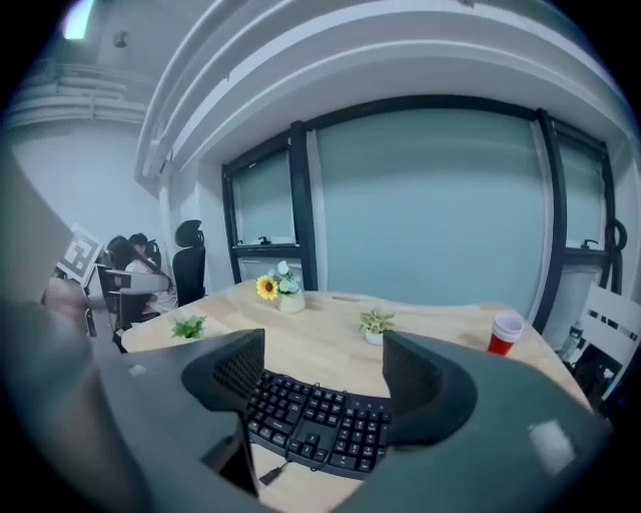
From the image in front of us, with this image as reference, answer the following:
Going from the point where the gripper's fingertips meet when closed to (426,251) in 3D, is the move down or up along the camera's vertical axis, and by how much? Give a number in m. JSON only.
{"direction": "up", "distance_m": 0.068}

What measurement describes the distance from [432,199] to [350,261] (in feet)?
1.954

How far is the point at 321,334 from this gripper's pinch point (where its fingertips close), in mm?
362

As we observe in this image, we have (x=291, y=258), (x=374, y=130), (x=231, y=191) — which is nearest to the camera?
(x=374, y=130)

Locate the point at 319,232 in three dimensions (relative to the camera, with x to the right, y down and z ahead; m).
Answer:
(-0.015, -0.145, 0.996)

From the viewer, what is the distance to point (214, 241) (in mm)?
1200

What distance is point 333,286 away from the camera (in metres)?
1.045

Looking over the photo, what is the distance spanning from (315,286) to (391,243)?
0.572 meters

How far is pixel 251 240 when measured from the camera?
131.5 centimetres

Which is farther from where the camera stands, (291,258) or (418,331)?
(291,258)

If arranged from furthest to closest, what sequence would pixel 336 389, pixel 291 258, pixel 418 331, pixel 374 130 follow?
pixel 291 258 → pixel 374 130 → pixel 418 331 → pixel 336 389

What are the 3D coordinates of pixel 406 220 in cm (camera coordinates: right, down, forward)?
(46.2, -18.6, 75.8)

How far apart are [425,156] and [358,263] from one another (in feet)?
2.396

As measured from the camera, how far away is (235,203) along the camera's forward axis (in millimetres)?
1280

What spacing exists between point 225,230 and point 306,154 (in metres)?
1.014

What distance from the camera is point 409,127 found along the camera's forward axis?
2.034 ft

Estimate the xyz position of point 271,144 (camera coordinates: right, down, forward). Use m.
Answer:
(-0.366, -0.800, 0.924)

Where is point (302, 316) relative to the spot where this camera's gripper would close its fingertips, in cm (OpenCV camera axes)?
(-6.3, 16.9, 41.2)

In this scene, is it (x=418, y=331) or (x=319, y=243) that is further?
(x=319, y=243)

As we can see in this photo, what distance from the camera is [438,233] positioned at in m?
0.693

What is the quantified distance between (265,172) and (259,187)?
13.4cm

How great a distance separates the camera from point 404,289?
32.87 inches

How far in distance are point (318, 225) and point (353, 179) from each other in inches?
14.24

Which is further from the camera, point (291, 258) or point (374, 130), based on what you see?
point (291, 258)

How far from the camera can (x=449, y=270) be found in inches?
27.42

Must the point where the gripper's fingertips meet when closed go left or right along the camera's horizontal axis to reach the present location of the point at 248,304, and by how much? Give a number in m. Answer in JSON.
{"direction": "left", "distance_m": 0.319}

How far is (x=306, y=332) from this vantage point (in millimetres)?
431
